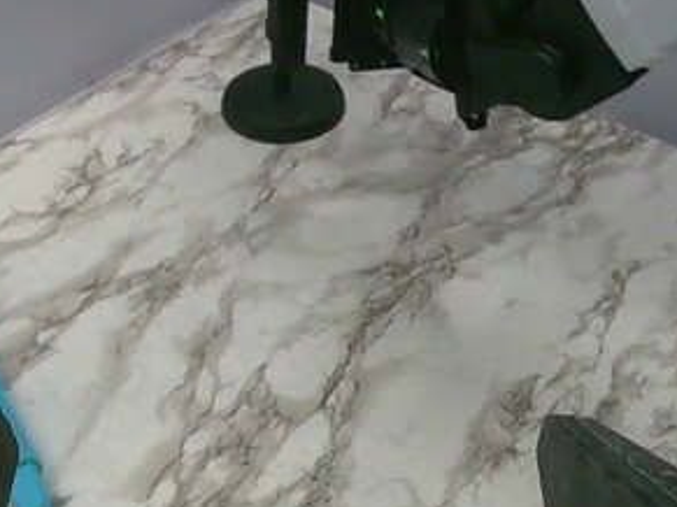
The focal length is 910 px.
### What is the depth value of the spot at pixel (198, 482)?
About 54 centimetres.

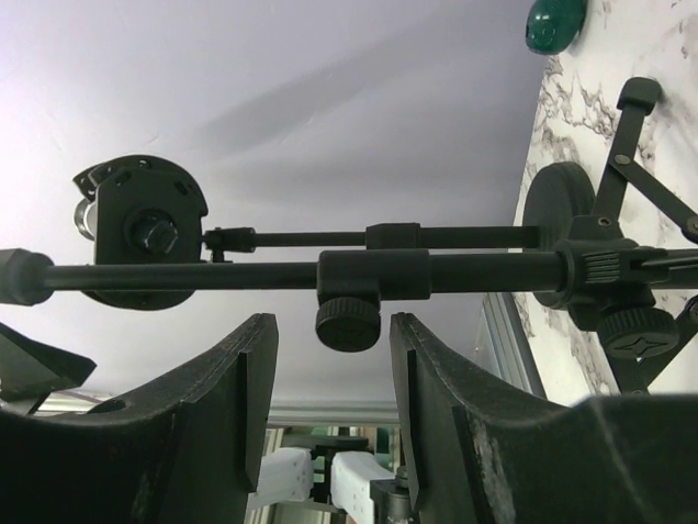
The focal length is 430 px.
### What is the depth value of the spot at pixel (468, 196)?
About 48 centimetres.

